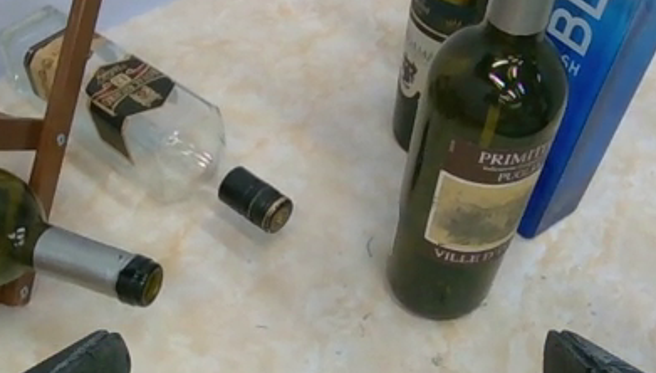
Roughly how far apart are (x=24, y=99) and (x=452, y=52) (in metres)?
0.410

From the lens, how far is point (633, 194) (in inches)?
23.07

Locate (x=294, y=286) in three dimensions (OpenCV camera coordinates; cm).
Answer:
(-2.4, 7.1, 50.9)

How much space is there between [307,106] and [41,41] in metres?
0.220

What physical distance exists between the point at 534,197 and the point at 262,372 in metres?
0.231

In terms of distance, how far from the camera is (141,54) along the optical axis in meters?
0.670

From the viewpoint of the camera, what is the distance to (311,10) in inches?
28.67

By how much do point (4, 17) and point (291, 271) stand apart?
1.125ft

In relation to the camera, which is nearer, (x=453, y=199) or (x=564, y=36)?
(x=453, y=199)

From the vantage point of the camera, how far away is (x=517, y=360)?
1.569 feet

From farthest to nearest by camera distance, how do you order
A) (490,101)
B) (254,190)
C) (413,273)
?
(254,190)
(413,273)
(490,101)

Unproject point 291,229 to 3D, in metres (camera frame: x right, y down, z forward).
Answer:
(-0.028, 0.033, 0.544)

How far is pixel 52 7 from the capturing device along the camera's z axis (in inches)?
26.06

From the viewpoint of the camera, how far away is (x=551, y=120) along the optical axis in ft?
1.211

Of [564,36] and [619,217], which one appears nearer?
[564,36]

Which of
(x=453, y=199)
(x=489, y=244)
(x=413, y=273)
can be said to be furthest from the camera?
(x=413, y=273)

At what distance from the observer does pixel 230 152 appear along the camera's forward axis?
595 mm

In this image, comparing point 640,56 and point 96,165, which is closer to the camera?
point 640,56

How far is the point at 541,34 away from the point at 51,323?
354 mm

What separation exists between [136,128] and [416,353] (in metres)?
0.250

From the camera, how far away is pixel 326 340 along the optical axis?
482mm

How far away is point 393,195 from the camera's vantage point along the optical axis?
0.572m

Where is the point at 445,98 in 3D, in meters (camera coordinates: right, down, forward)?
(0.059, -0.043, 0.368)
